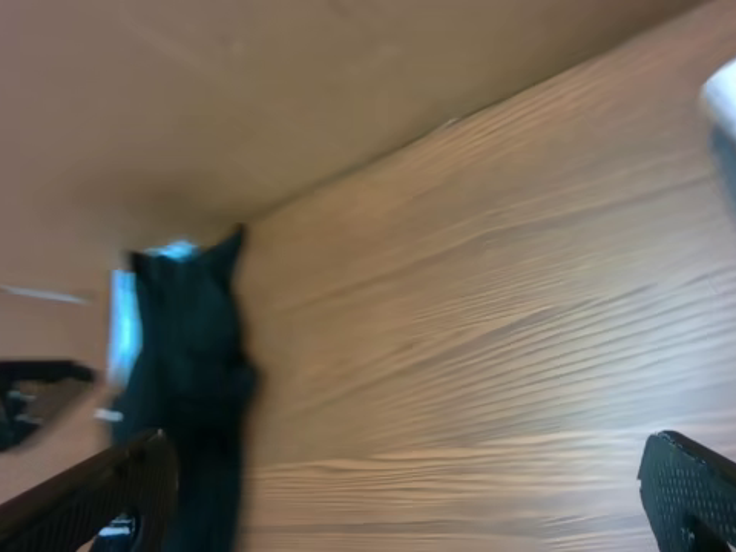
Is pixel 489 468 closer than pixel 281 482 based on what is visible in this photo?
Yes

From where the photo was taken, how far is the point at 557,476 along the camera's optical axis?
1.495ft

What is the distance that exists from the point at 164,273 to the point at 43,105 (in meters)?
0.395

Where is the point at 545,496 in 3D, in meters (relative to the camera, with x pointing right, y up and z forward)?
(0.168, -0.209, 0.459)

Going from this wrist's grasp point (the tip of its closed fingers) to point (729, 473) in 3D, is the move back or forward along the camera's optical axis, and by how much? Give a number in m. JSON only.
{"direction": "back", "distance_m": 0.027}

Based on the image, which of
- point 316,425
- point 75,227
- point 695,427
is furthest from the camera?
point 75,227

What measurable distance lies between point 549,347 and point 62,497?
474 mm

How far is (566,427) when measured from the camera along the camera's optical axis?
1.509 feet

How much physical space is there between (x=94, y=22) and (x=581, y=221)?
485 mm

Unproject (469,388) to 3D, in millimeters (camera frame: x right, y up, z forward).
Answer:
(110, -121, 528)

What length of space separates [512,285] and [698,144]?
22.1 cm

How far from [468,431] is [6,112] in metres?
0.580

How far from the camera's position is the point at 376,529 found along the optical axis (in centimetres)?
56.0

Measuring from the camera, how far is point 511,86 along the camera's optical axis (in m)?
0.572

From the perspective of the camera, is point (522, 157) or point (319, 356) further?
point (319, 356)

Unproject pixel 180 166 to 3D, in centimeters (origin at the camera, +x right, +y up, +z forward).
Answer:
(-24.1, 14.2, 66.3)

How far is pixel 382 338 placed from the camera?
61.2 cm

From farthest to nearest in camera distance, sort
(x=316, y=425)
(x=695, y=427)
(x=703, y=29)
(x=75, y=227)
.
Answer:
1. (x=75, y=227)
2. (x=316, y=425)
3. (x=703, y=29)
4. (x=695, y=427)

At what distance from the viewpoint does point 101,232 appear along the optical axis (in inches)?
31.82

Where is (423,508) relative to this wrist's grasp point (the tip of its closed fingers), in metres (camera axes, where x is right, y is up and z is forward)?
(0.053, -0.215, 0.436)

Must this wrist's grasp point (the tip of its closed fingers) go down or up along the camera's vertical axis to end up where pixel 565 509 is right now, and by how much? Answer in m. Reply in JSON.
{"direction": "down", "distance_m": 0.182}

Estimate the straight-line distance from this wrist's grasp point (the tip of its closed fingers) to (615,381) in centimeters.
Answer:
41.6

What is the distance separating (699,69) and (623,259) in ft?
0.653

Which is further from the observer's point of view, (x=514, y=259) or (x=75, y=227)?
(x=75, y=227)

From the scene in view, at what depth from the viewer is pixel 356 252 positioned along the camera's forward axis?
0.666 meters

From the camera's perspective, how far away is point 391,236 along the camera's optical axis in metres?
0.637

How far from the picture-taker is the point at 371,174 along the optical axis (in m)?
0.681
